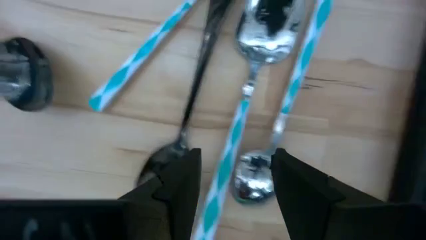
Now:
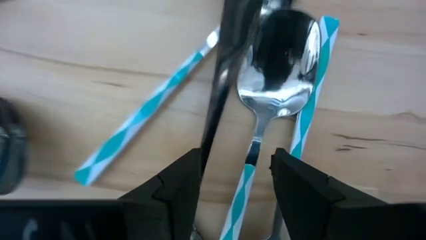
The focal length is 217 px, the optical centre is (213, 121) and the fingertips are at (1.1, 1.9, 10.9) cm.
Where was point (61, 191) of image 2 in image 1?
[77, 118]
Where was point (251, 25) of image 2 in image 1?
out of view
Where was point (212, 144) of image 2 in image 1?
[201, 81]
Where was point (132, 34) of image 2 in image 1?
out of view
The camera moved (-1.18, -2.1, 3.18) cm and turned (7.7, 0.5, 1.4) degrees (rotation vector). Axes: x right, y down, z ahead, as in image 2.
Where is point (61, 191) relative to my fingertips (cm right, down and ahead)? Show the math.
Same point in image 1: (77, 118)
Lens distortion: small
Without the rotation = (77, 118) rotated by (-7.7, -0.5, -1.4) degrees = (74, 151)
Shift in y = 151 - 191 = -40 px
Pixels from centre = 151 - 121 = 30 px
Depth = (focal length × move down - pixels from centre × move ahead) / shift = (217 × (-2.1) - 30 × 3.18) / (-40) = (-455.7 - 95.4) / (-40) = -551.1 / (-40) = 13.8 cm
Right of the camera = (x - centre x) × depth / focal length = (61 - 213) × 13.8 / 217 = -9.7 cm
Down from the camera = (y - centre y) × depth / focal length = (191 - 121) × 13.8 / 217 = 4.5 cm
From the fingertips = (right, down, depth) - fingertips = (-9.7, 4.5, 13.8) - (1.1, 1.9, 10.9) = (-10.8, 2.6, 2.9) cm
Between the fingers? no
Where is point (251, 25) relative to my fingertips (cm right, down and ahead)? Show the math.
Same point in image 1: out of view, so can't triangulate
Depth ≈ 12.1 cm
Right of the camera = (x - centre x) × depth / focal length = (251 - 213) × 12.1 / 217 = 2.1 cm
Down from the camera = (y - centre y) × depth / focal length = (25 - 121) × 12.1 / 217 = -5.4 cm
From the fingertips = (right, down, depth) - fingertips = (2.1, -5.4, 12.1) - (1.1, 1.9, 10.9) = (1.0, -7.3, 1.2) cm
Between the fingers? no
